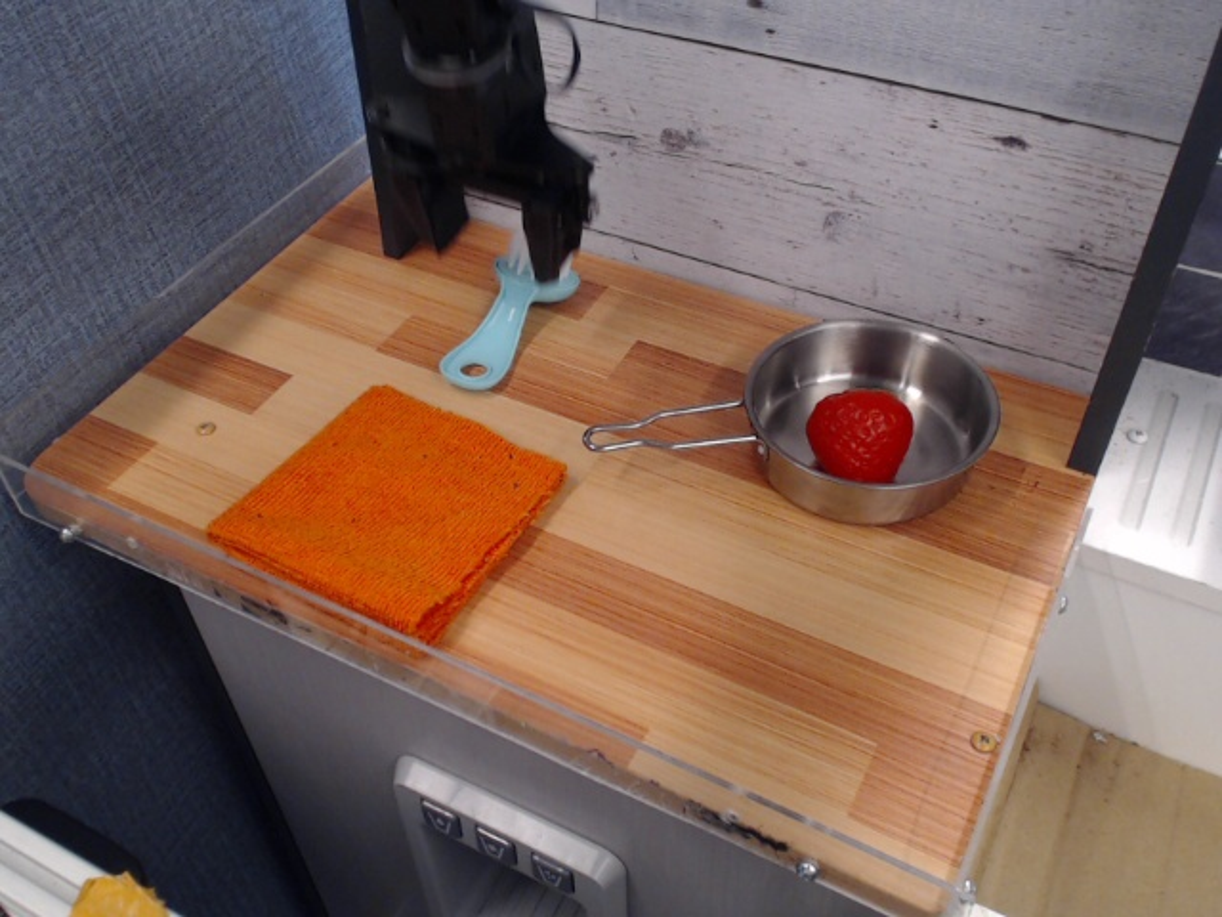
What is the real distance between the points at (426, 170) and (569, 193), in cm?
6.7
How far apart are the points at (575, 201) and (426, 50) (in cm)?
8.5
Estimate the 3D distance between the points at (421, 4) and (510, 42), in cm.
4.0
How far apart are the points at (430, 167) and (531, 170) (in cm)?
5.8
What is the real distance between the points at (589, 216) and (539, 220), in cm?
2.1
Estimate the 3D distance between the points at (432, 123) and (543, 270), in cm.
7.7
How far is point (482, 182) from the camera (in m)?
0.49
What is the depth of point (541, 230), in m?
0.49
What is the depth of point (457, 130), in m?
0.47
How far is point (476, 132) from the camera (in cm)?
46.1
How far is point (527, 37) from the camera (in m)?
0.46
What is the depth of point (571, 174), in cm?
46.6
